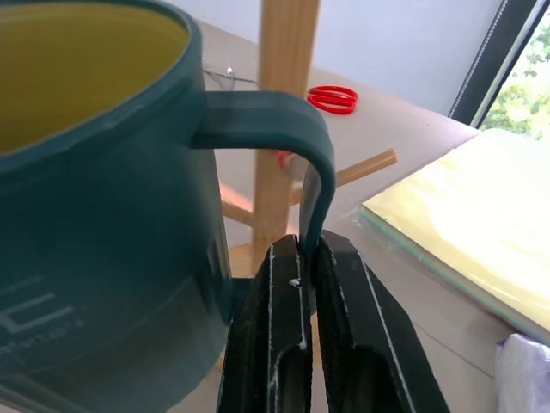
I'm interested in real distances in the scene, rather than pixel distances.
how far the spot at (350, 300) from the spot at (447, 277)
Roughly 27.8 centimetres.

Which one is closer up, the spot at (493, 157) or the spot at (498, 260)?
The spot at (498, 260) sits closer.

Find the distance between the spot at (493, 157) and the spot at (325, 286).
Close to 44.8 centimetres.

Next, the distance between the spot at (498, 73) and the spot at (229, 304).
The distance is about 73.7 centimetres.

